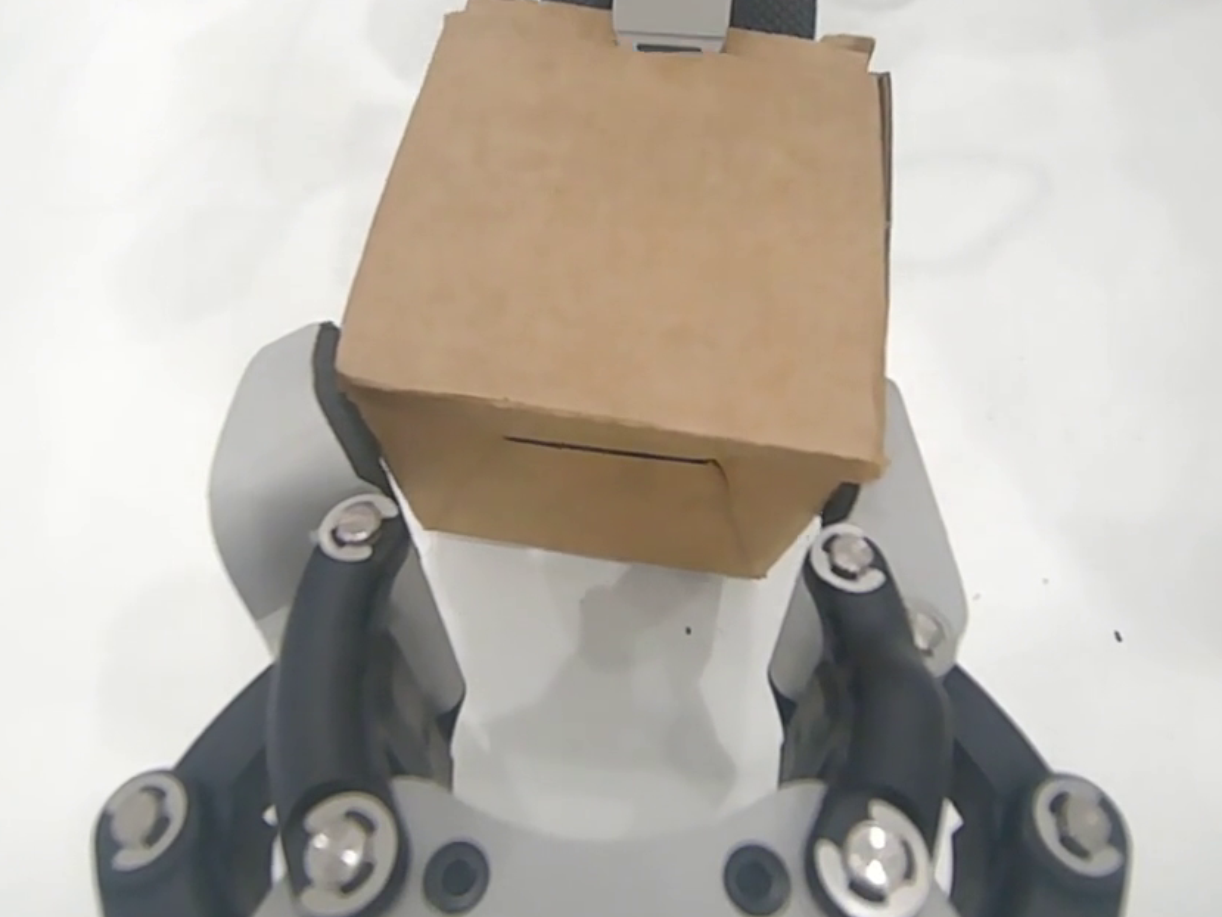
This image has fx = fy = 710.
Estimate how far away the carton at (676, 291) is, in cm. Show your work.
True size ≈ 7.6 cm
Edges: (364, 250), (886, 319)
Size in the image = sqrt((886 - 364)^2 + (319 - 250)^2) = 527 px
Distance from the camera = focal length * true size / size in the image = 710 * 7.6 / 527 = 10.2 cm
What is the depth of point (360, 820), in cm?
6.0
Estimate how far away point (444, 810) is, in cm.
6.2
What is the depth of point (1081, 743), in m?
0.15
